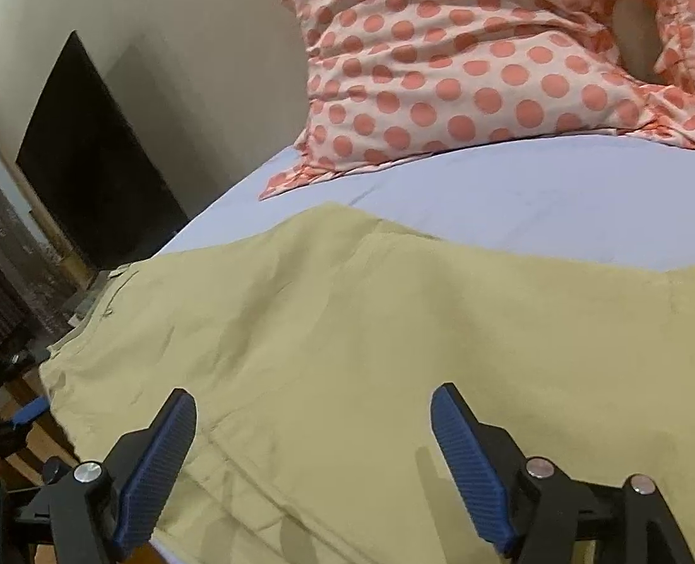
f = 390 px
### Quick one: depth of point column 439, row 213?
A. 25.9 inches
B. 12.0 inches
B

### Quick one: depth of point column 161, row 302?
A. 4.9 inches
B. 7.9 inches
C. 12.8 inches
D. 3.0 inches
C

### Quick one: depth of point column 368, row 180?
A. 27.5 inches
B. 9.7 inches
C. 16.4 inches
C

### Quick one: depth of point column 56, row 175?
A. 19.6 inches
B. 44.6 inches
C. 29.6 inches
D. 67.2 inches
B

